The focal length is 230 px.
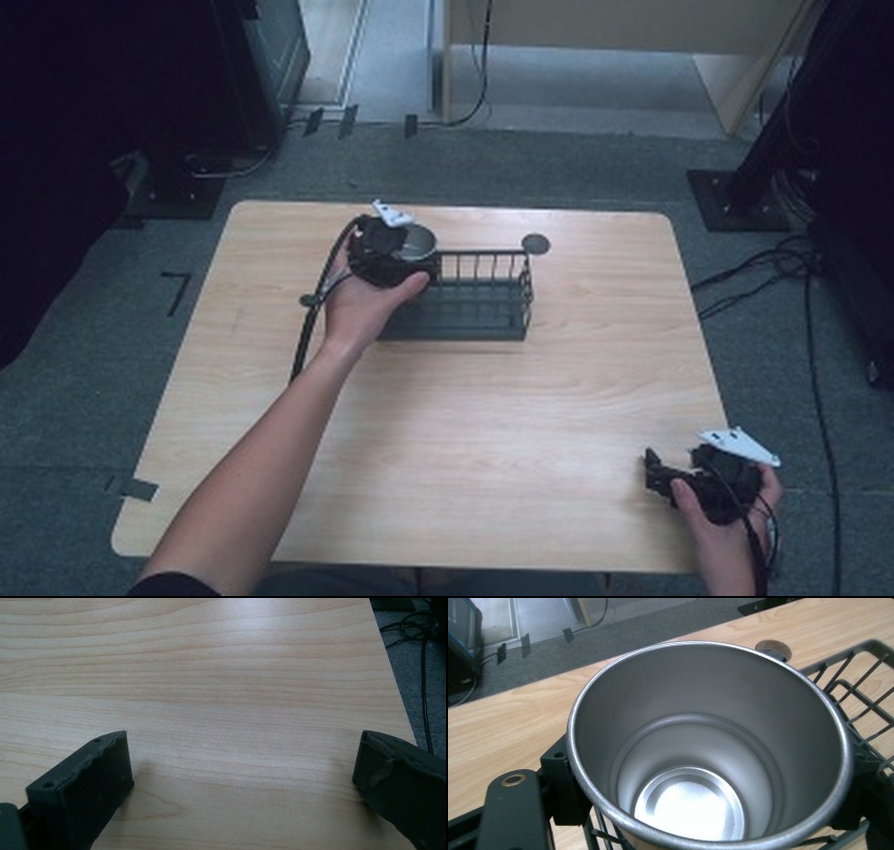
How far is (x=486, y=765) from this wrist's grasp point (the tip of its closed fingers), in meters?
0.240

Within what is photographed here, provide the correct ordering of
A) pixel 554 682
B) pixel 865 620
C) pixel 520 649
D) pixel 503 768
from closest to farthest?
1. pixel 503 768
2. pixel 554 682
3. pixel 865 620
4. pixel 520 649

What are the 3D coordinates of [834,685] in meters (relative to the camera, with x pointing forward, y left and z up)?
(0.208, -0.150, 0.035)

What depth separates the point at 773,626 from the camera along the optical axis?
1.118 feet

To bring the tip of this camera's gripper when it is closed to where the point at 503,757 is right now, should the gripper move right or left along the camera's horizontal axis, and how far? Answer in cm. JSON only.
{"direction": "left", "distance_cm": 18.6}

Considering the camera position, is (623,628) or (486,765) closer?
(486,765)

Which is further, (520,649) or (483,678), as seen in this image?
(520,649)

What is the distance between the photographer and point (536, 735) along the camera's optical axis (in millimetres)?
253

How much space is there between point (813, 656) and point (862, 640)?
0.083 metres

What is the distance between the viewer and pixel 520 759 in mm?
238

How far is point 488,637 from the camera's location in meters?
1.366

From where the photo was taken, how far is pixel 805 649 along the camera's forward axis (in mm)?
312

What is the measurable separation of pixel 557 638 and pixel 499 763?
4.383ft

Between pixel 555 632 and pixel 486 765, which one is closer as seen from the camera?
pixel 486 765

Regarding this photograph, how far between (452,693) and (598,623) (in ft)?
2.737

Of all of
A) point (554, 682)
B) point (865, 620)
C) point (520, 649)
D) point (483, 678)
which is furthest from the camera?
point (520, 649)

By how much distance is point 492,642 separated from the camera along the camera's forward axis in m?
1.343

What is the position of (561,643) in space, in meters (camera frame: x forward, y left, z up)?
(1.319, 0.639, 0.469)

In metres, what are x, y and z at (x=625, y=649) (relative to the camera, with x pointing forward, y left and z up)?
(1.274, 0.256, 0.422)

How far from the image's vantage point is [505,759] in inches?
9.38

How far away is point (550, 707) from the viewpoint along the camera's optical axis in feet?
0.894

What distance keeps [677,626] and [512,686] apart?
37.47 inches

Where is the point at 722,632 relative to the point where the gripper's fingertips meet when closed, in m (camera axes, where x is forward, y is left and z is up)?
(0.227, -0.067, 0.139)

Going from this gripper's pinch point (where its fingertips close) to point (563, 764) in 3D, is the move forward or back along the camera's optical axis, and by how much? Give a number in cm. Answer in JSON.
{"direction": "back", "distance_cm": 4.4}

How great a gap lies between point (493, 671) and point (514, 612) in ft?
1.804

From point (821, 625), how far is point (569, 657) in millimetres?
1230

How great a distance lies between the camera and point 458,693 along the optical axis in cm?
114.3
